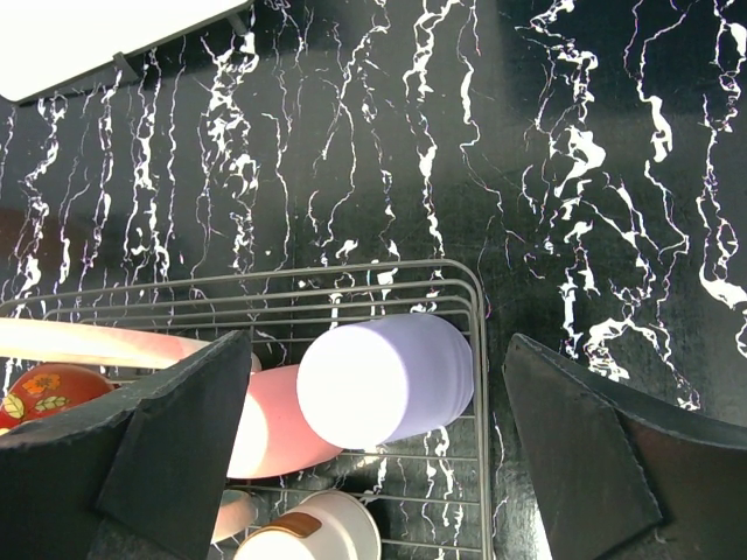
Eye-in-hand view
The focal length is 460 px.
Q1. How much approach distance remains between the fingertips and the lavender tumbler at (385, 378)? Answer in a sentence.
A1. The gripper's remaining advance to be level with the lavender tumbler at (385, 378) is 24 mm.

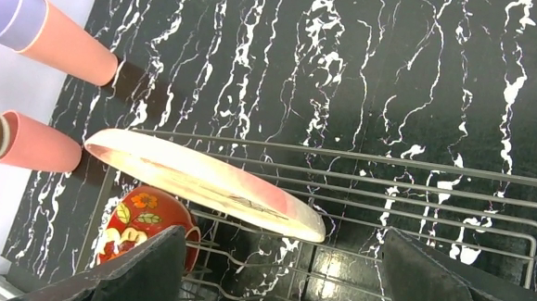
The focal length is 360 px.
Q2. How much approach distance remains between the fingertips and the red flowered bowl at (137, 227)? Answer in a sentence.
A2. The gripper's remaining advance to be level with the red flowered bowl at (137, 227) is 106 mm.

